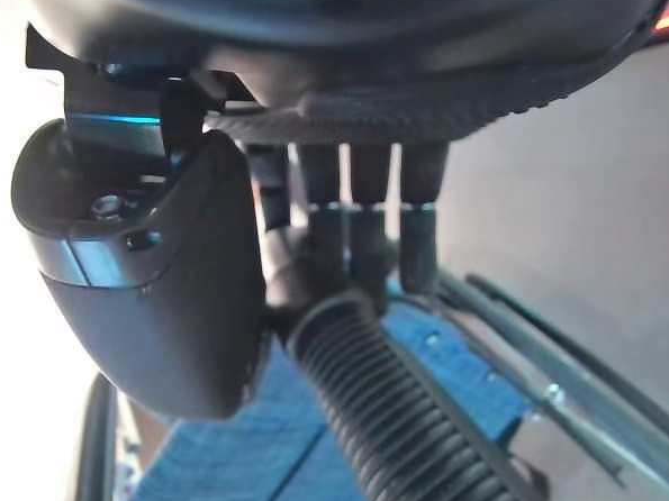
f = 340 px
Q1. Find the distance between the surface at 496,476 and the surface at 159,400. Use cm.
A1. 7.2 centimetres.

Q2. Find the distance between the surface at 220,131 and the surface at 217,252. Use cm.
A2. 2.3 centimetres.

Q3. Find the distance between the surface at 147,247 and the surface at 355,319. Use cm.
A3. 5.0 centimetres.

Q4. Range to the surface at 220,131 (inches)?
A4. 2.5 inches.

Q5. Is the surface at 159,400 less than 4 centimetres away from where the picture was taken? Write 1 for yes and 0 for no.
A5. 0

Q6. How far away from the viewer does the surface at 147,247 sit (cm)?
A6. 5.4 centimetres.

